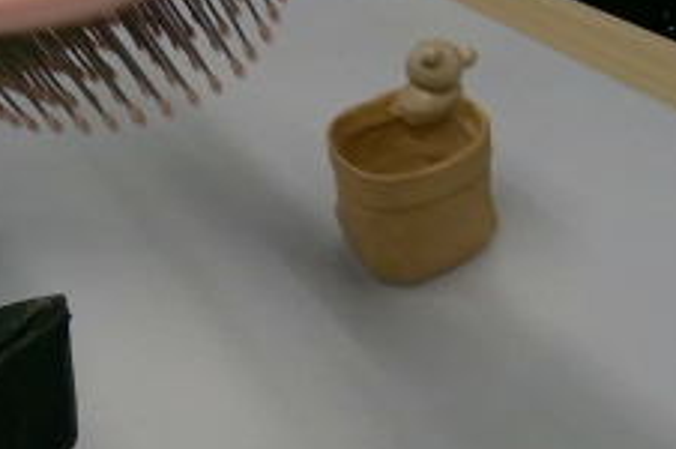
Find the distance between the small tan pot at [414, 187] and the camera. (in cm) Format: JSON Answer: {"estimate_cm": 29.0}
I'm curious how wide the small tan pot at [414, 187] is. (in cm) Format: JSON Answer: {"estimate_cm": 7.1}
